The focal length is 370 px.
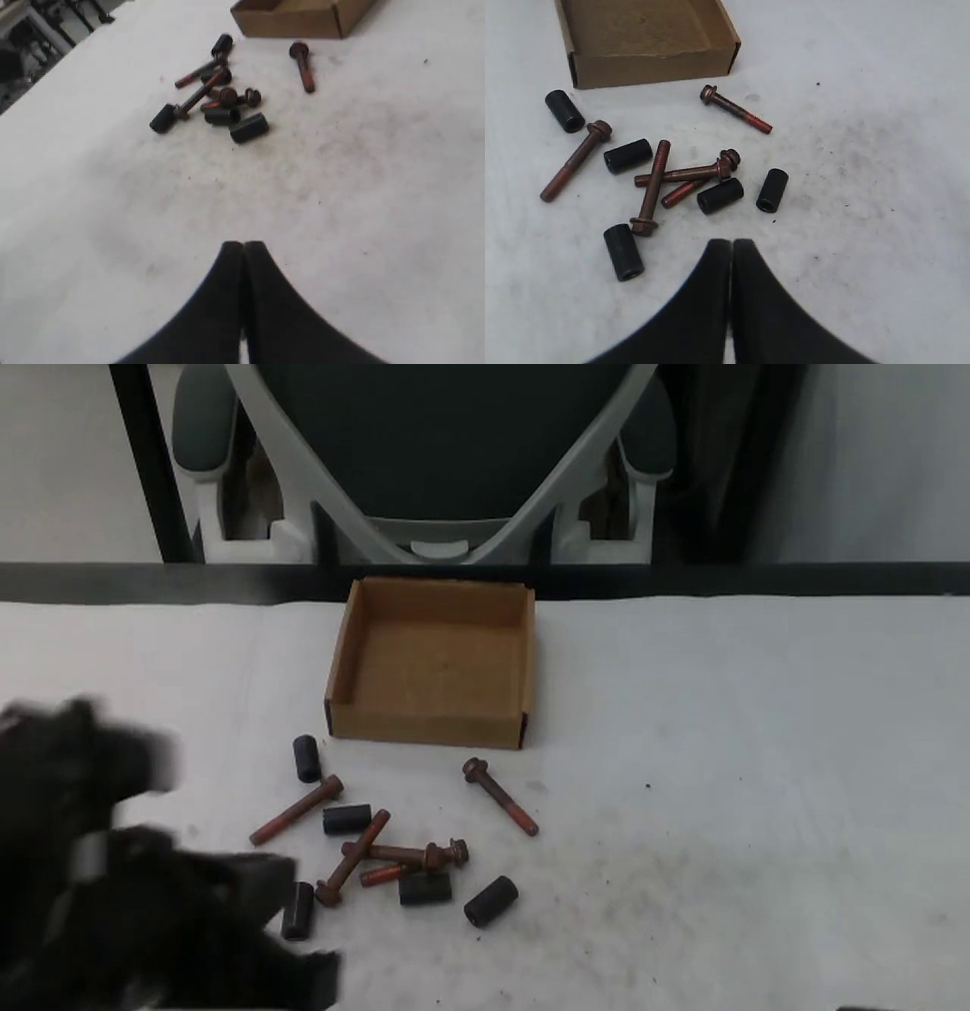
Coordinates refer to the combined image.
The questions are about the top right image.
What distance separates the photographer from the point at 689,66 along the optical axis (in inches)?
13.31

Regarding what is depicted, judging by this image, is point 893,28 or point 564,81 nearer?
point 564,81

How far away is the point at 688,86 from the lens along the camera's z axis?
359 millimetres

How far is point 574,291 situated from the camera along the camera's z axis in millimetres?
238

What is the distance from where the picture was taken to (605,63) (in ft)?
1.028

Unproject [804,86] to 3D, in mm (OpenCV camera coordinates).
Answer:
(80, -83, 393)

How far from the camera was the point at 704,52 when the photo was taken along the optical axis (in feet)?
1.093

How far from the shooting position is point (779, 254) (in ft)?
0.916

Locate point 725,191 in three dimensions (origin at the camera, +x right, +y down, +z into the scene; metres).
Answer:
(-0.002, 0.020, 0.285)

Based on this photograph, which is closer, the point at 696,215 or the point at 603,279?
the point at 603,279

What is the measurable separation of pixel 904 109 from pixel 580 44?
0.337 meters

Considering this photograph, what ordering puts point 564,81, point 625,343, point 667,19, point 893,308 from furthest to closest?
point 667,19, point 564,81, point 893,308, point 625,343

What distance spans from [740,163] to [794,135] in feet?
0.216

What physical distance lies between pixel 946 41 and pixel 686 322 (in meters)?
0.564

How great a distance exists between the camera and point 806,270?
0.907ft

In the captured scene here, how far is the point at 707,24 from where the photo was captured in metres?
0.413
